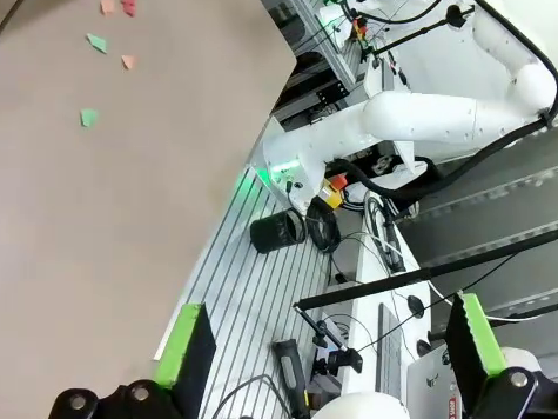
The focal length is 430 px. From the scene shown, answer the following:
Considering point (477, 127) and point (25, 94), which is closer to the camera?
point (25, 94)

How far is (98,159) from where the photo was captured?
0.49m

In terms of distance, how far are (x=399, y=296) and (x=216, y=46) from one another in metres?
0.96

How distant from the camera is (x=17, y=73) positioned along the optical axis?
0.41 meters

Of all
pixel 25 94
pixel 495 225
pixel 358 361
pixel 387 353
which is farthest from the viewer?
pixel 495 225

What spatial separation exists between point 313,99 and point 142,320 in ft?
6.18

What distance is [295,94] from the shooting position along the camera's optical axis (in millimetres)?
2293

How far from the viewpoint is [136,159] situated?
0.54 m

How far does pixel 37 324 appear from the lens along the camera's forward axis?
1.199ft

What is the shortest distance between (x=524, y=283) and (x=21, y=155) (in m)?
3.45

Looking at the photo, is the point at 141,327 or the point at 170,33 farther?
the point at 170,33

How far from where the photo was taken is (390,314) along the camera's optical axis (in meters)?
1.21

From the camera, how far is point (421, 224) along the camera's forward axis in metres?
3.96

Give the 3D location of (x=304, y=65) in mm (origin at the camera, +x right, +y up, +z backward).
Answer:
(144, 826, -2351)

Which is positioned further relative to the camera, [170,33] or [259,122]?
[259,122]

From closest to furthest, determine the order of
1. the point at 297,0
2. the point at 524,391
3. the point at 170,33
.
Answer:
the point at 524,391
the point at 170,33
the point at 297,0

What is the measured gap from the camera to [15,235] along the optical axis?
14.68 inches

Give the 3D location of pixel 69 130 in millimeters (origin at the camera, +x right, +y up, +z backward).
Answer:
(-251, 92, -462)

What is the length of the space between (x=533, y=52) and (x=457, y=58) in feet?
9.63

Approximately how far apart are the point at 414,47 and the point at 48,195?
3.52 metres

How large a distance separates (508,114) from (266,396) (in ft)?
2.56

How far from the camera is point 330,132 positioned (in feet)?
3.29

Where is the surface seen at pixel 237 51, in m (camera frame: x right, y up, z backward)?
(-0.088, 0.329, -0.848)
